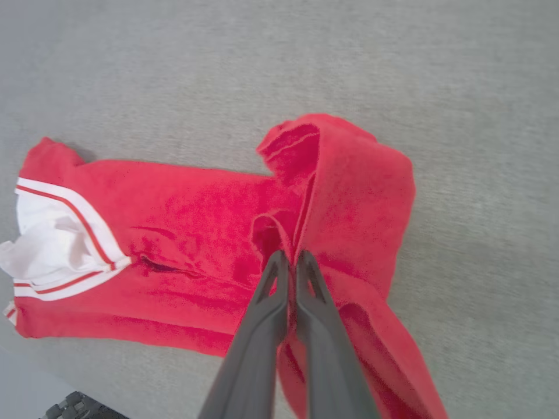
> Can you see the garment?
Yes.
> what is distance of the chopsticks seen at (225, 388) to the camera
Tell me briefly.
I can't tell, because I don't see any chopsticks.
